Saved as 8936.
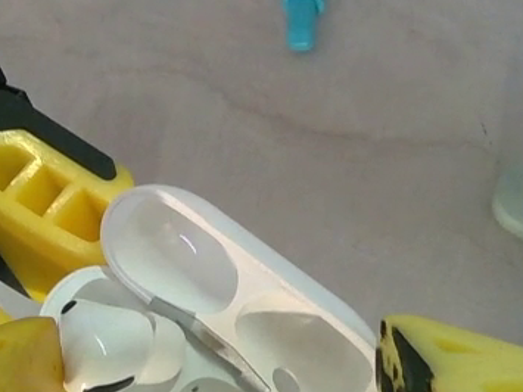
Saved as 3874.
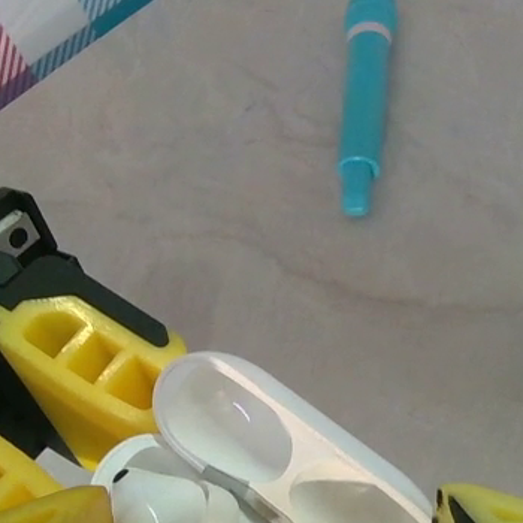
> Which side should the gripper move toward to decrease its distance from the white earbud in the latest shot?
Left
